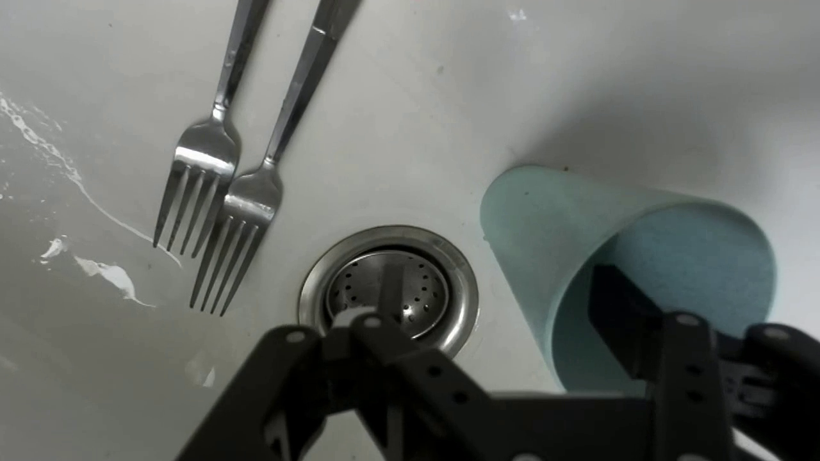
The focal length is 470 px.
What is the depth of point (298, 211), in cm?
27.1
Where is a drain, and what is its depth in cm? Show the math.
Location: (400, 257)
Edge pixels: (311, 270), (477, 299)
Size in the image = √((477 - 311)² + (299 - 270)²) = 169 px
Physical size ≈ 10.8 cm
Distance = focal length × physical size / size in the image = 470 × 10.8 / 169 = 30.0 cm
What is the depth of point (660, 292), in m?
0.20
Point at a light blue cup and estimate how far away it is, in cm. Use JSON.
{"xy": [667, 248], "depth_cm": 19.4}
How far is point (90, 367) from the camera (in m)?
0.26
